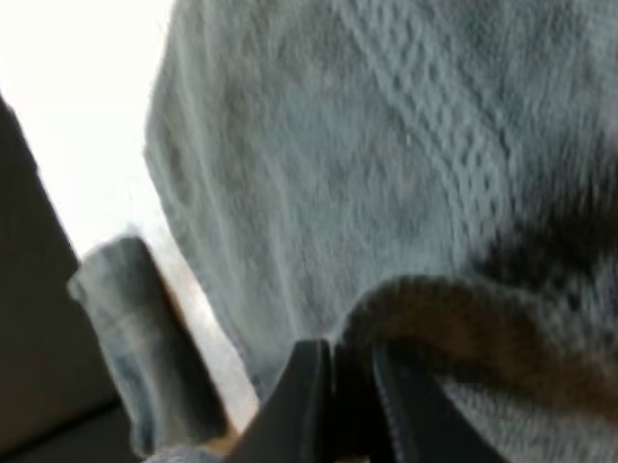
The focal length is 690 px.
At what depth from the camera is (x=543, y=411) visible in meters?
0.134

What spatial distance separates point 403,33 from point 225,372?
298 millimetres

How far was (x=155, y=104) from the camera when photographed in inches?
13.01

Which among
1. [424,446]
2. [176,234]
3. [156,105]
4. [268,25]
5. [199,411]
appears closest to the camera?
[424,446]

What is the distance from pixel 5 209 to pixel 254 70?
25.58 inches

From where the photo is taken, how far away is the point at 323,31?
0.197 m

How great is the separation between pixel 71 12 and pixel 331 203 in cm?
26.7

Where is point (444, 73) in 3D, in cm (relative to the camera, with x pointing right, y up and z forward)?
(3.2, 3.7, 16.1)

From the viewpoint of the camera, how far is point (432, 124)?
0.170 m

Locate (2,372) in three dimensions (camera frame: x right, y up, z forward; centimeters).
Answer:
(-36.2, -16.7, 83.0)

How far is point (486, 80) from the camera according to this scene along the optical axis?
152mm

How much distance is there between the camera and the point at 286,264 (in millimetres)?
273

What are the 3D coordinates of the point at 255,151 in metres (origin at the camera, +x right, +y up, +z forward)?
(-0.020, 0.030, 0.260)

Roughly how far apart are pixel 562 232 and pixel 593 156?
20mm

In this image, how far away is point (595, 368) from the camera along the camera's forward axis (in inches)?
5.15

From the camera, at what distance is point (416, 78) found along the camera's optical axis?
171mm

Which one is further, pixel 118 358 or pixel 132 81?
pixel 118 358

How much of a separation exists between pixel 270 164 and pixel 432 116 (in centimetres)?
9.7

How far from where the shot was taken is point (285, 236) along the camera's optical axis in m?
0.265

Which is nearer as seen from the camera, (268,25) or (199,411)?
(268,25)

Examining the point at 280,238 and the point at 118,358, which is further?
the point at 118,358

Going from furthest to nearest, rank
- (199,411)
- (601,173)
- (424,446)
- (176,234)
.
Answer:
(199,411)
(176,234)
(601,173)
(424,446)

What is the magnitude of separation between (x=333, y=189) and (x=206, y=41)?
0.257ft
